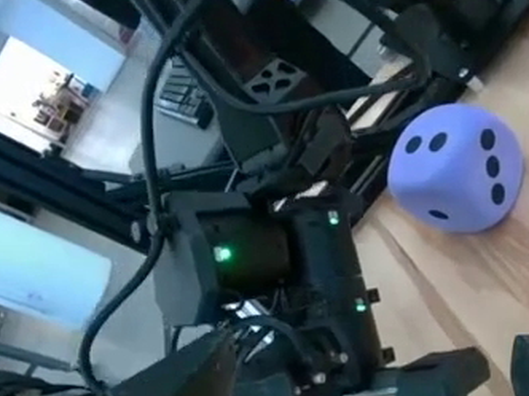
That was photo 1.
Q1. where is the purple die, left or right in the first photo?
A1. right

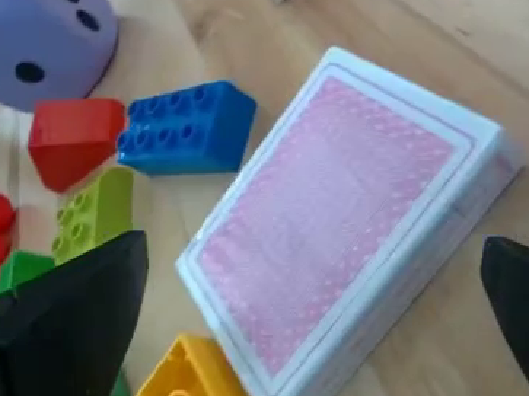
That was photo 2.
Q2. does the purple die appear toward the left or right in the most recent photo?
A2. left

